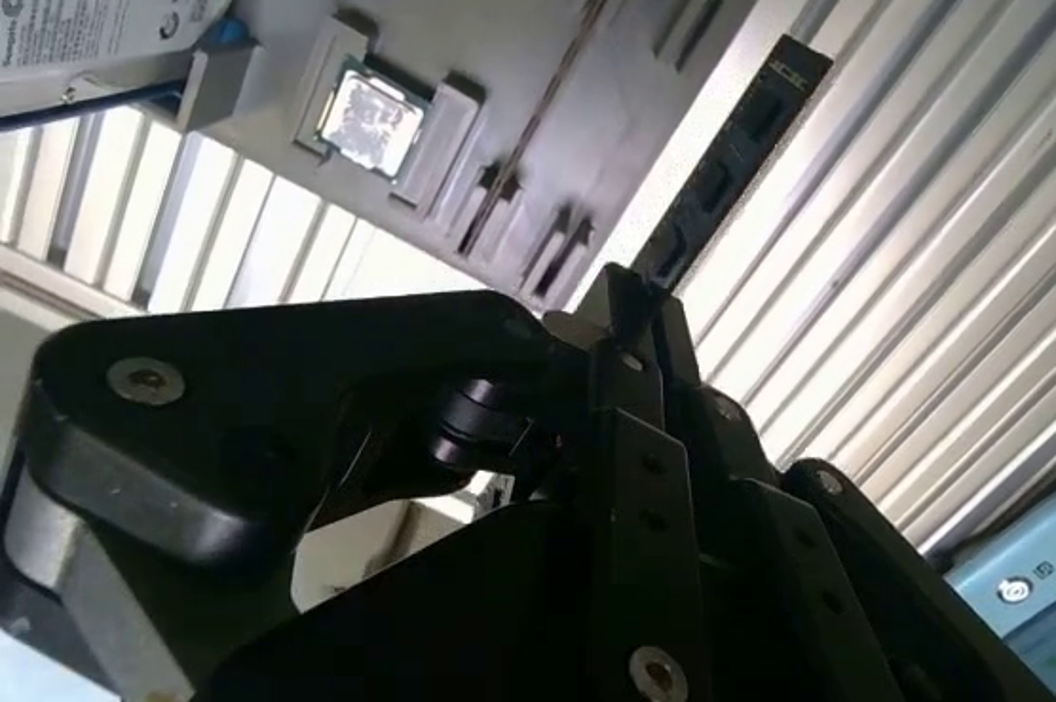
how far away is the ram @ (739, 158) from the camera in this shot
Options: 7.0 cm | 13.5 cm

13.5 cm

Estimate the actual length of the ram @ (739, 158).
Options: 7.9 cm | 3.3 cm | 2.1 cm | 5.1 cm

5.1 cm

